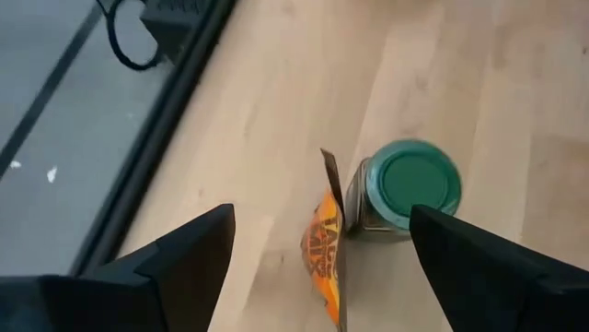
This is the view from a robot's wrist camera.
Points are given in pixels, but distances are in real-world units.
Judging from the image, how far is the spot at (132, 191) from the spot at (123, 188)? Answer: About 0.8 centimeters.
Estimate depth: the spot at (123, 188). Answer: About 23.8 centimeters.
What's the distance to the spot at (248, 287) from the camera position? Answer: About 22.5 centimeters.
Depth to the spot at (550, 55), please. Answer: About 26.8 centimeters.
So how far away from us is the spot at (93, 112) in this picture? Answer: About 123.0 centimeters.
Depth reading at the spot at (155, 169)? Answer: About 25.6 centimeters.
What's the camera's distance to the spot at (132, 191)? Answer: About 23.8 centimeters.
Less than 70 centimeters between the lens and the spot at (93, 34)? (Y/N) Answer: N.
